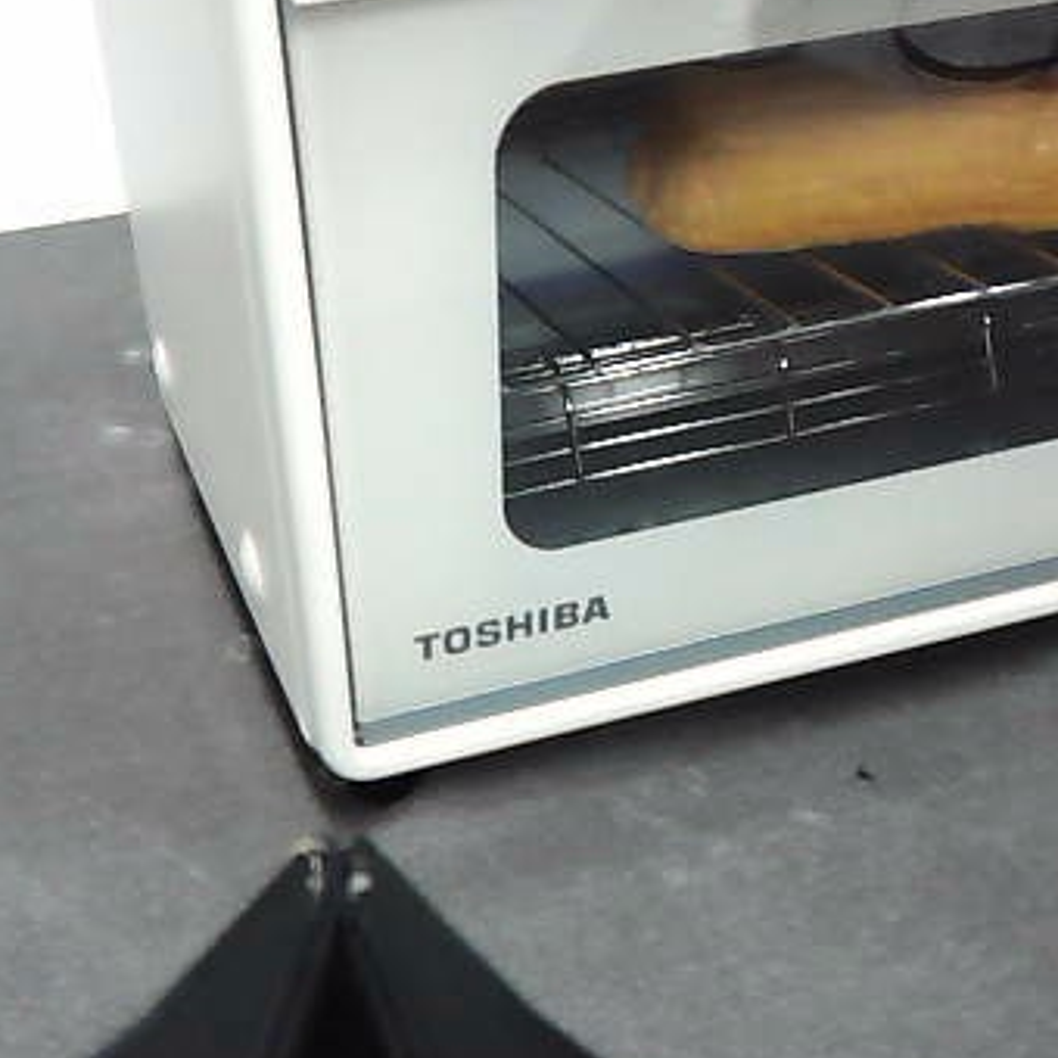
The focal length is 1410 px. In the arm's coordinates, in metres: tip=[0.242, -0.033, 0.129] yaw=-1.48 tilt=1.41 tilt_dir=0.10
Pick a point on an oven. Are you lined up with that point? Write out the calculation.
Oven: at (225, 318)
Going straight down, the gripper lands: below the picture
Gap right in the picture ≈ -0.023 m
Gap up in the picture ≈ 0.171 m
Picture right, in the arm's axes = (cos(yaw), sin(yaw)) = (cos(-1.48), sin(-1.48)) = (0.091, -0.996)
Picture up, in the arm's axes = (-sin(yaw), cos(yaw)) = (0.996, 0.091)
Move = gap right × picture right + gap up × picture up = -0.023 × (0.091, -0.996) + 0.171 × (0.996, 0.091) = (0.168, 0.038) m
New position = tip + move = (0.242, -0.033) + (0.168, 0.038) = (0.410, 0.005) m
Distance to move = √(0.168² + 0.038²) = 0.172 m
Lined up (within 0.02 m)? 0.172 ≥ 0.02, so no
